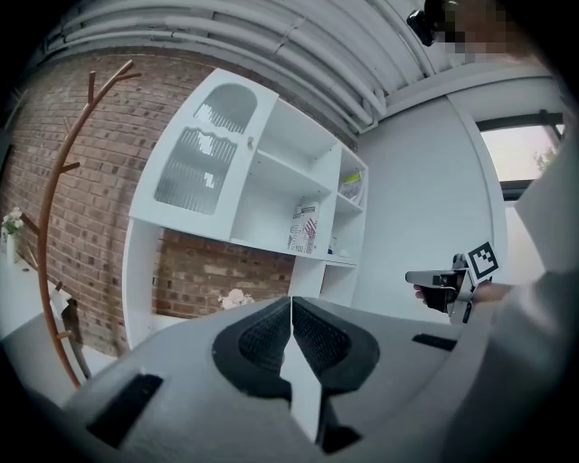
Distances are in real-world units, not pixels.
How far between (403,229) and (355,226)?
1.409ft

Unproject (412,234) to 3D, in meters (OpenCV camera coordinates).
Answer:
(0.861, 0.022, 0.763)

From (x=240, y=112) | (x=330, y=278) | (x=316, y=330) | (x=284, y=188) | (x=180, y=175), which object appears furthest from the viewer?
(x=330, y=278)

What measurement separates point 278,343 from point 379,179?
1.380 m

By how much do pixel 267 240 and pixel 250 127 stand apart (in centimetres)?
50.8

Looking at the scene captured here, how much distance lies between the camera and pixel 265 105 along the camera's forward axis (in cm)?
41.7

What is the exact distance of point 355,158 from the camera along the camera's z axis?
0.730 meters

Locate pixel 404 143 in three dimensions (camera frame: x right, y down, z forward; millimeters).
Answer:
(1030, -786, 865)

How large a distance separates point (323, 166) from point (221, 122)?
561 mm

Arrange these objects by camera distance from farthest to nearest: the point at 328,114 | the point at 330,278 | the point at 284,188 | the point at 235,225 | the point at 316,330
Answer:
the point at 328,114 > the point at 330,278 > the point at 284,188 > the point at 235,225 > the point at 316,330

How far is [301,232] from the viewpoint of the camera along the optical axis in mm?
691

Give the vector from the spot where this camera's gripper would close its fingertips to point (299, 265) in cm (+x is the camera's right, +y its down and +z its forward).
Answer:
(5.2, 13.0, 61.3)

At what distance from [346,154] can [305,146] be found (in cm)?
25.3

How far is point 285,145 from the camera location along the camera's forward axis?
747 millimetres

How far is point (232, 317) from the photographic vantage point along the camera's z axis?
0.068 meters

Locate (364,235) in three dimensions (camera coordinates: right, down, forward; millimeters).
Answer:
(642, 34, 1077)

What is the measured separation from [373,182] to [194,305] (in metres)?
1.605

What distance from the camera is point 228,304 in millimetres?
482

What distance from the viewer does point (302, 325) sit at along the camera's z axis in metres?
0.088

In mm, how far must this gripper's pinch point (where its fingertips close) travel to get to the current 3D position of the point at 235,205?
342

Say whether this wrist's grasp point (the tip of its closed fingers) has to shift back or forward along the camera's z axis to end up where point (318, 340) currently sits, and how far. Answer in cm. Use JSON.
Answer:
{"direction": "back", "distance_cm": 4.0}

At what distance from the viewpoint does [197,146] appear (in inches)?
12.80

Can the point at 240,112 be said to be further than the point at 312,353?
Yes

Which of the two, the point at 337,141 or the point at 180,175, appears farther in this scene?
the point at 337,141

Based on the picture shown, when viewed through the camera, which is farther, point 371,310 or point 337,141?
point 371,310

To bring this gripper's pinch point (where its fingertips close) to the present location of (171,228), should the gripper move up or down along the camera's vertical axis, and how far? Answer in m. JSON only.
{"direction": "up", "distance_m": 0.062}

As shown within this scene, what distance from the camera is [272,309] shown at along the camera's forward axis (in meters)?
0.082
